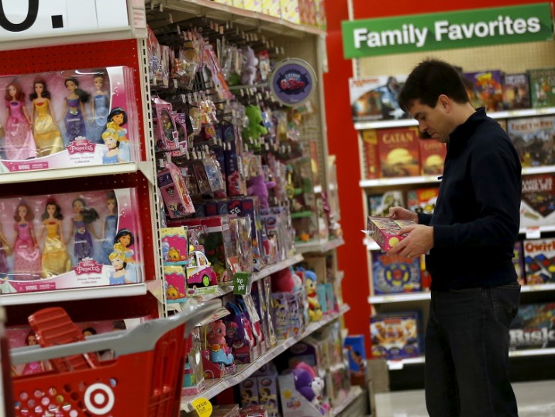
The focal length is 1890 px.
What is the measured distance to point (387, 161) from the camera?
46.7 feet

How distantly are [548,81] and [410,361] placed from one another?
233cm

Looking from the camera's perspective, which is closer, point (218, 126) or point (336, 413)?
point (218, 126)

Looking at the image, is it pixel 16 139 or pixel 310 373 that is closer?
pixel 16 139

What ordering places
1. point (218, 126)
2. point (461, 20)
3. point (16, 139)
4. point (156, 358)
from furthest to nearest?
point (461, 20), point (218, 126), point (16, 139), point (156, 358)

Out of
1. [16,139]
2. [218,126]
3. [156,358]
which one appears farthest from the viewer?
[218,126]

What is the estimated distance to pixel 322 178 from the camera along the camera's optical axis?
12.2 metres

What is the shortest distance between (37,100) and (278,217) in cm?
333

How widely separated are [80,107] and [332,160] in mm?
5699

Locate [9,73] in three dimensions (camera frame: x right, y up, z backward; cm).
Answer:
(-98, 50, -693)

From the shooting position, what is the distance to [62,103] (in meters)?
6.69

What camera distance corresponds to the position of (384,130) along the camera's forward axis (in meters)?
14.3

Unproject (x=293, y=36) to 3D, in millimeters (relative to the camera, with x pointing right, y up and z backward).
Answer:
(100, 1076, -11860)

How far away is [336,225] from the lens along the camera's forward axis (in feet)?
40.3

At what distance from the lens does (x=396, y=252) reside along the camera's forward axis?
6.54m

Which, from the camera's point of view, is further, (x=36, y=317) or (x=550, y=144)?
(x=550, y=144)

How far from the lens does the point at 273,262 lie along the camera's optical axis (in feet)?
31.5

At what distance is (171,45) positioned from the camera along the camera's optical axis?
844 cm

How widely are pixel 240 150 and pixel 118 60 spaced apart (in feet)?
8.40

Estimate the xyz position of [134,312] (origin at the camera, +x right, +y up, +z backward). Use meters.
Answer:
(-0.52, -0.38, -6.93)

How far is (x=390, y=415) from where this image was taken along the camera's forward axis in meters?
12.7

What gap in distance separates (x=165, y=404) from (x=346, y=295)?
11.0 metres

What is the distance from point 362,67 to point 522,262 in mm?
2118
